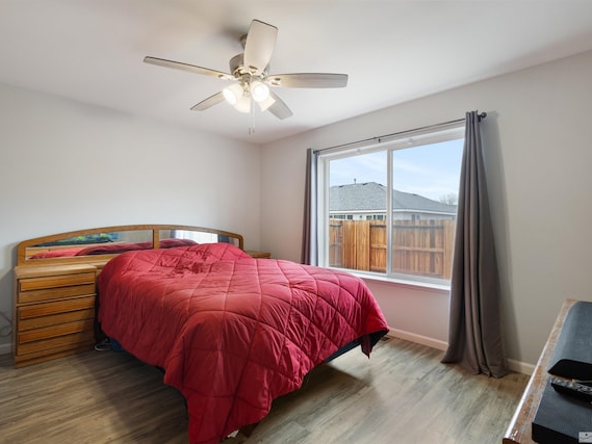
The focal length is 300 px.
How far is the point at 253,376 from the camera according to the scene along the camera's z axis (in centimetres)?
154

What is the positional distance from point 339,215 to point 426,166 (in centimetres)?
121

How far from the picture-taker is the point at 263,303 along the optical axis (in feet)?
5.85

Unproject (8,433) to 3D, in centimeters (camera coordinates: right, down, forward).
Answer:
(-160, 118, 166)

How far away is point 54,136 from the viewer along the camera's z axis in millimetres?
2902

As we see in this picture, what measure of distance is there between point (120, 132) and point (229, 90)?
1935mm

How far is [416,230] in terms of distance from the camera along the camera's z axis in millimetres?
3182

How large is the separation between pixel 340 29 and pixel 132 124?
2.58 m

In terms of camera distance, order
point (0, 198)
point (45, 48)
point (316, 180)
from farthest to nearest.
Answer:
point (316, 180) > point (0, 198) > point (45, 48)

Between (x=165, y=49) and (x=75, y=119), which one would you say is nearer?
(x=165, y=49)

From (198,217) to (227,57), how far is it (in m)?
2.23

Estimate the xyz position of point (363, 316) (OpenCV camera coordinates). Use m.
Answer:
(0.53, 0.74, 2.39)

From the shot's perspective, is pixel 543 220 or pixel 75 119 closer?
pixel 543 220

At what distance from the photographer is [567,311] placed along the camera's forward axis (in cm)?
163

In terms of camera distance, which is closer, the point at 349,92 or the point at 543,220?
the point at 543,220

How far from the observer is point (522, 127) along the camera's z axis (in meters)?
2.45

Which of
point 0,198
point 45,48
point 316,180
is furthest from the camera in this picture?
point 316,180

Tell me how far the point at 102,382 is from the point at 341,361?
6.14 feet

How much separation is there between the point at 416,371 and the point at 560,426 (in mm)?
1971

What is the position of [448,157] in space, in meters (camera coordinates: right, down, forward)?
(1.48, -0.62, 2.98)

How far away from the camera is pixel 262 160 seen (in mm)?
4695

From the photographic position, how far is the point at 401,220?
3294 millimetres

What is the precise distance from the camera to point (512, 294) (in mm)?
2502
